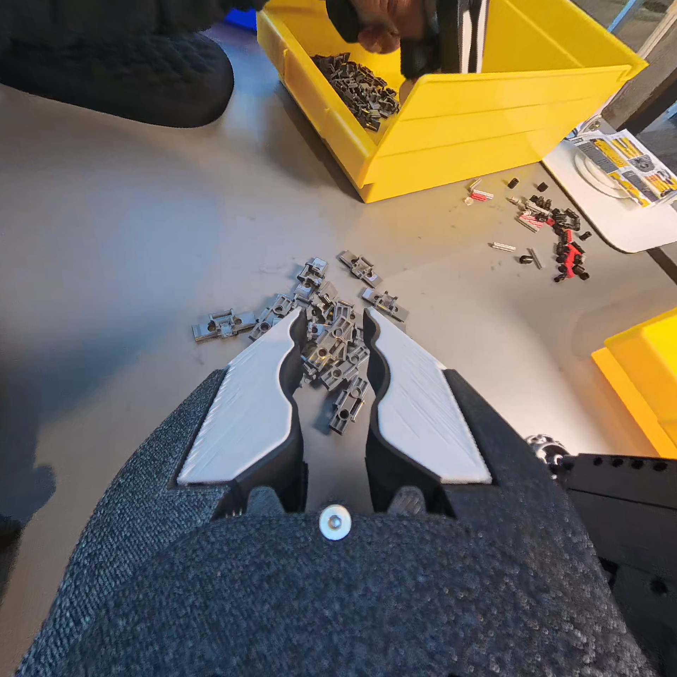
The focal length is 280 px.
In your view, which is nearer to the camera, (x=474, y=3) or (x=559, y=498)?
(x=559, y=498)

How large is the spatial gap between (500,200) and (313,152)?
20.3cm

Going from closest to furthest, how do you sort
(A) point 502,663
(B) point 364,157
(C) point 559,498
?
(A) point 502,663 → (C) point 559,498 → (B) point 364,157

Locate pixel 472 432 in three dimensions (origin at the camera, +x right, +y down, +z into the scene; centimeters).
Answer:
(3.4, 2.4, 7.3)

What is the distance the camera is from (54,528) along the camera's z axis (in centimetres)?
13.0

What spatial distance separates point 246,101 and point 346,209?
0.511ft

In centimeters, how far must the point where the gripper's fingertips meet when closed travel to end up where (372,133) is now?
24.9

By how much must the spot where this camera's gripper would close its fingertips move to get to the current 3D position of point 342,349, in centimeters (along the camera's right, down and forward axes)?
(0.3, 2.2, 3.7)

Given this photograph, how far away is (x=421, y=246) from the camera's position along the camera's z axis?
25.2cm

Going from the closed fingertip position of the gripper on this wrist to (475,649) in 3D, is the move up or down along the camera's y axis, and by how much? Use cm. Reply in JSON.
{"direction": "down", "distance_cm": 5.6}

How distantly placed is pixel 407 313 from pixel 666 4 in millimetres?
5716

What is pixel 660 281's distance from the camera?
1.014ft

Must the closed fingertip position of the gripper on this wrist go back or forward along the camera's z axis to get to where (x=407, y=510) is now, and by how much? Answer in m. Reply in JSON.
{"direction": "back", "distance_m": 0.096}

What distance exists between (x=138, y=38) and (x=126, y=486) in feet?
1.209

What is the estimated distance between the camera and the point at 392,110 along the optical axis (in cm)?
31.3

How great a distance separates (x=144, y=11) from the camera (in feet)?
0.627

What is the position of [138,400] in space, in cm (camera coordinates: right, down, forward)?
(-11.0, 3.4, 15.7)

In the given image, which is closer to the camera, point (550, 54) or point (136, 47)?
point (136, 47)

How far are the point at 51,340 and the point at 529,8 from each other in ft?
1.772

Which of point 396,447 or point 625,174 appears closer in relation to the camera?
point 396,447

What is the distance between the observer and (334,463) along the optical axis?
16.6cm

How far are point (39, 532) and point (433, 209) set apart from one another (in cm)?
34.4

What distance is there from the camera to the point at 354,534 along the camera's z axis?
5.1 centimetres

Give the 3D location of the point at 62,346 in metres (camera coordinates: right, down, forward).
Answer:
(-0.155, 0.004, 0.159)

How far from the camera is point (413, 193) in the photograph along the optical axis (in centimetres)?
27.9

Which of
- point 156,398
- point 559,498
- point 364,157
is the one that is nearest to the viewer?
point 559,498

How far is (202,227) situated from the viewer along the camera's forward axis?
8.28 inches
